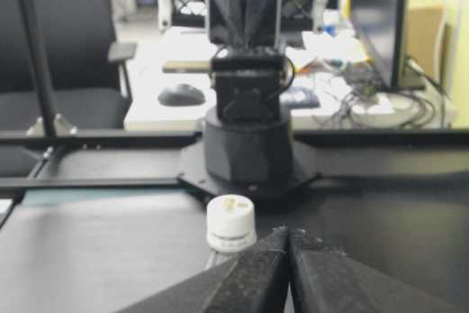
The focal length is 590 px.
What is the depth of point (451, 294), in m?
0.61
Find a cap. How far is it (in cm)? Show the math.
Position in the image: (229, 223)
Opposite edges: (206, 225), (255, 225)
Apparent size = 255 - 206 = 49 px
Actual size: about 3.2 cm
Depth = focal length * actual size / apparent size = 590 * 3.2 / 49 = 38.5 cm
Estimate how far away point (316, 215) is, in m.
0.77
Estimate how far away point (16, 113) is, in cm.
193.9
